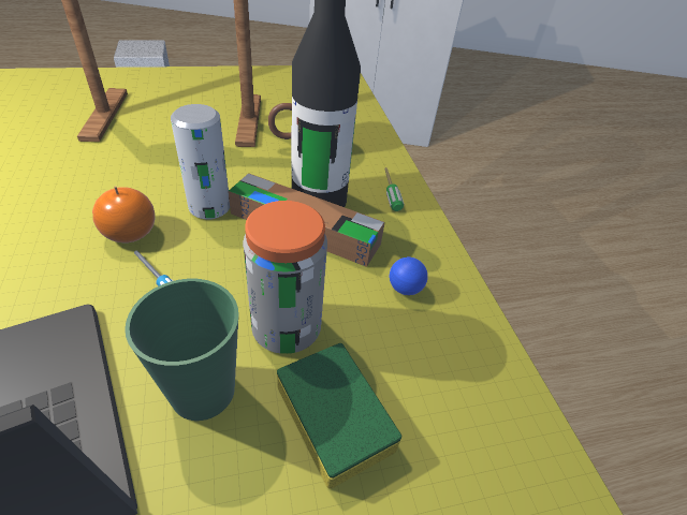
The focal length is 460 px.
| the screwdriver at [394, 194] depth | 624 mm. |
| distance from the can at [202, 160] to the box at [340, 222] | 173 mm. |
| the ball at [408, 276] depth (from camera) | 489 mm. |
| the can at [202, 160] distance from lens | 518 mm. |
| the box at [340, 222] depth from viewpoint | 540 mm. |
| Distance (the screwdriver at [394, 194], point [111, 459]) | 441 mm. |
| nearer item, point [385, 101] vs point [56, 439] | Point [56, 439]. |
